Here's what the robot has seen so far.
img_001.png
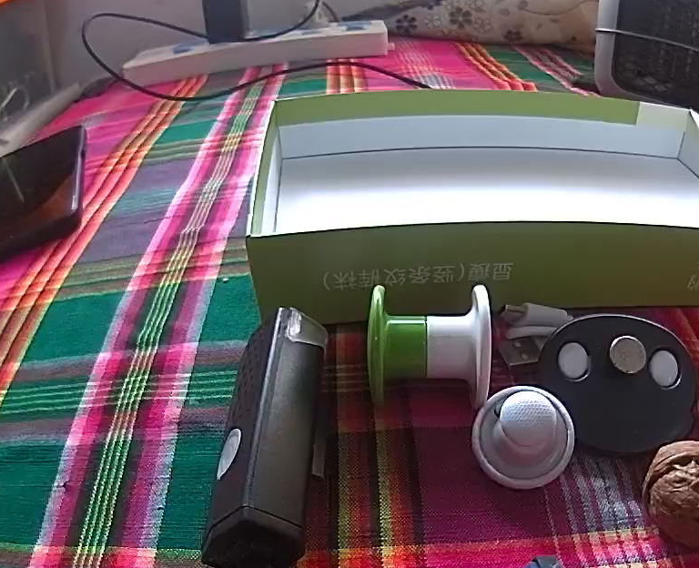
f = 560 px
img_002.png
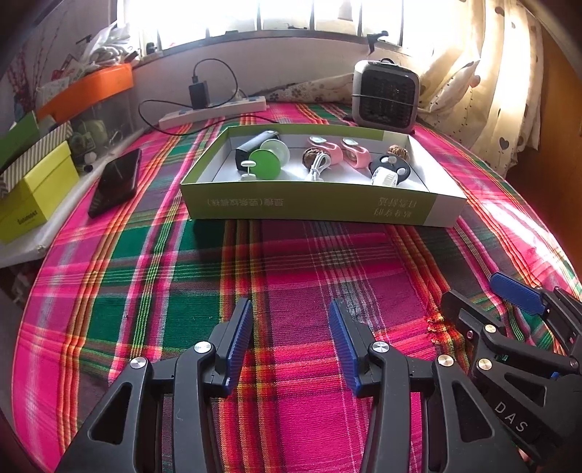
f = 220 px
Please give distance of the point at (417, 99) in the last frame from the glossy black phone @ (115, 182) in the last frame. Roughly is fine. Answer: roughly 490 millimeters
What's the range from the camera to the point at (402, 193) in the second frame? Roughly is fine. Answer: roughly 149 millimeters
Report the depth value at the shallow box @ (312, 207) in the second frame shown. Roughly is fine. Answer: roughly 165 millimeters
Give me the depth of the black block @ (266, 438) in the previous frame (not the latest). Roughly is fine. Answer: roughly 117 millimeters
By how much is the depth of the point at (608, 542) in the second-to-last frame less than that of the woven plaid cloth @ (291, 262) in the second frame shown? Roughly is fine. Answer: 35 millimeters
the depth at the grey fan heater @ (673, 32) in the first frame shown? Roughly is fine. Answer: roughly 333 millimeters
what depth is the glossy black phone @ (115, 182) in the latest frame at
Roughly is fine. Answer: roughly 227 millimeters
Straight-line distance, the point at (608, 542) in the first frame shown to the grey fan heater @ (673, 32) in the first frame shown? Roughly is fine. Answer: roughly 375 millimeters
